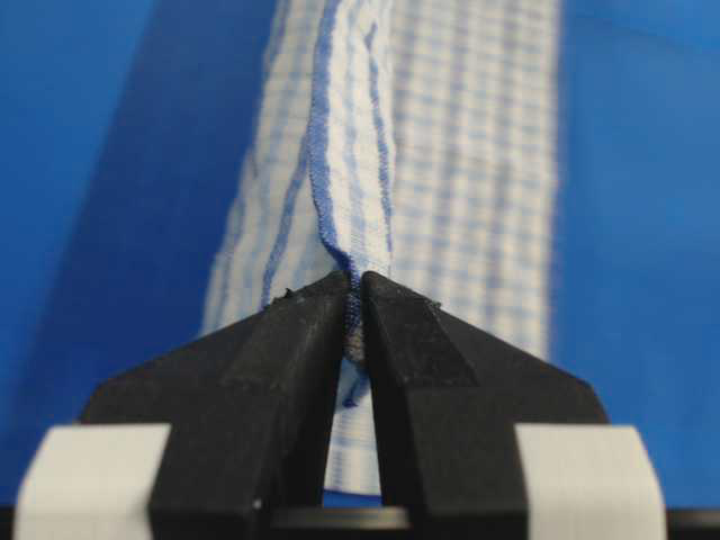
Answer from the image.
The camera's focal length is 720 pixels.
Query: Pick the nearer of the surface at (617, 240) and the surface at (465, 475).
Result: Between the surface at (617, 240) and the surface at (465, 475), the lens is nearest to the surface at (465, 475).
Query: Going by depth from the camera, is the surface at (129, 476) the nearer one relative to the surface at (23, 393)?
Result: Yes
Query: I need to know: is the surface at (24, 42) nearer the camera than the surface at (306, 326) is?
Result: No
Query: Depth reading at the surface at (540, 165) (mm)?
Result: The surface at (540, 165) appears at a camera distance of 342 mm.
Query: I need the actual distance from the surface at (23, 393) to the surface at (617, 240), not the on-screen one. Give it in mm.
Result: The real-world distance between the surface at (23, 393) and the surface at (617, 240) is approximately 264 mm.
